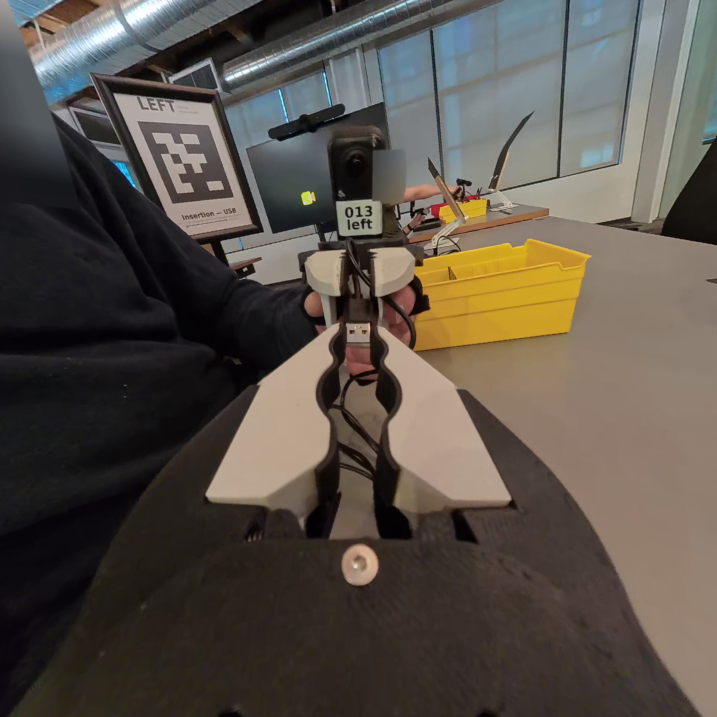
estimated depth of the point at (276, 173) (metres) = 3.62
deeper object, the point at (351, 145) vs the point at (634, 49) = point at (634, 49)
camera range to the point at (628, 373) (metres) = 0.31
closest to lens, the point at (295, 154) or the point at (516, 197) = point at (295, 154)
lens-to-point at (680, 93) distance (metres) = 3.37
